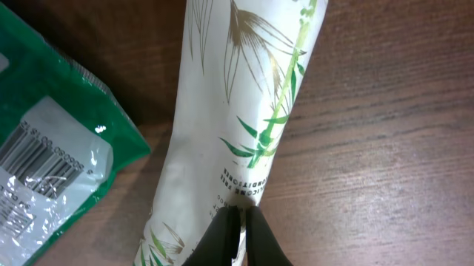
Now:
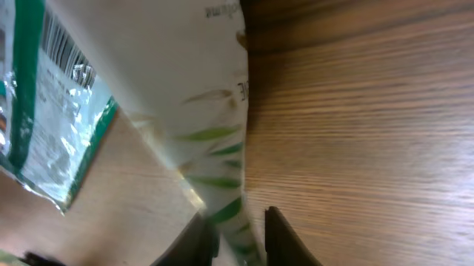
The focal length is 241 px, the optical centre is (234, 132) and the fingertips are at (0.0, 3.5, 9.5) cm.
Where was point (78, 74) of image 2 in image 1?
[46, 184]
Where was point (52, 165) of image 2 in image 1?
out of view
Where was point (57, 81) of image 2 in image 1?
[7, 192]
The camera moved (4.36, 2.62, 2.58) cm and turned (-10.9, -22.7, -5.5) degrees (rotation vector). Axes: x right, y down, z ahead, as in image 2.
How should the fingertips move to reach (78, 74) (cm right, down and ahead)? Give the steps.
Match in image 1: (46, 184)
Lens distortion: small
Without the rotation = (46, 184) rotated by (10.9, 22.7, 5.5) degrees = (169, 121)
Parallax in x = 169 - 78 = 91 px
Pixels from centre = 169 - 234 = -65 px
Depth = (focal length * move right - pixels from centre * move ahead) / parallax = (241 * 4.36 - (-65) * 2.58) / 91 = (1050.76 - (-167.7)) / 91 = 1218.46 / 91 = 13.4 cm
Right of the camera = (x - centre x) * depth / focal length = (78 - 234) * 13.4 / 241 = -8.7 cm
Down from the camera = (y - centre y) * depth / focal length = (74 - 132) * 13.4 / 241 = -3.2 cm
Offset = (right, down, depth) - fingertips = (-8.7, -3.2, 13.4) - (0.0, 3.5, 9.5) = (-8.7, -6.7, 3.9) cm
If I closed now, would that point be between the fingertips? no
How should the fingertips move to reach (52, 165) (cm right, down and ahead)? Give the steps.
Match in image 1: out of view, so can't triangulate
Depth: about 21.9 cm
Right of the camera: about -16.8 cm
Down from the camera: about 3.1 cm
Offset = (right, down, depth) - fingertips = (-16.8, 3.1, 21.9) - (0.0, 3.5, 9.5) = (-16.8, -0.4, 12.4) cm
If I closed now, would that point be between the fingertips? no
